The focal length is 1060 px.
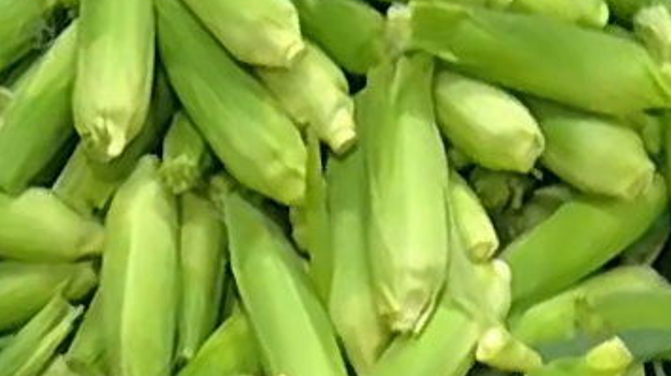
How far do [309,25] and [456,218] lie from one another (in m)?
0.22

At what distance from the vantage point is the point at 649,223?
89.0 cm

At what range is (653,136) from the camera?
868mm

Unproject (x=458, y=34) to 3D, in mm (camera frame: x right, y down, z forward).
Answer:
(95, -120, 845)

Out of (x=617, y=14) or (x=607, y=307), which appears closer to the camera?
(x=607, y=307)

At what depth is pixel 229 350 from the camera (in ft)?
2.71

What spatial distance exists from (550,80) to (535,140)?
0.07m

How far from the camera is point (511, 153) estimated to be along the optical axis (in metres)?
0.83

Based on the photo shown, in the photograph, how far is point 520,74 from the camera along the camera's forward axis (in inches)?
33.71

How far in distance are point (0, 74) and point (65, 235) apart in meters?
0.16

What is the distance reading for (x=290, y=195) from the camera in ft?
2.64

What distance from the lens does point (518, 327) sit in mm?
841

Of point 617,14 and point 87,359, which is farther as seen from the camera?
point 617,14

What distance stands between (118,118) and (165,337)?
0.17 metres

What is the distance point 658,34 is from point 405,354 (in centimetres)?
34.6

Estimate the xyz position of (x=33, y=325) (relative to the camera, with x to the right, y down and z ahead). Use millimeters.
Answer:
(-246, 112, 848)

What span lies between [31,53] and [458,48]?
1.192 feet

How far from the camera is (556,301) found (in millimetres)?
851

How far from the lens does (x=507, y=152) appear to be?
833mm

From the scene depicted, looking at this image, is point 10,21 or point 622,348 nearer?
point 622,348

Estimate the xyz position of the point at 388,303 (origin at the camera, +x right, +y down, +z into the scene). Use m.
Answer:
(0.037, 0.082, 0.759)
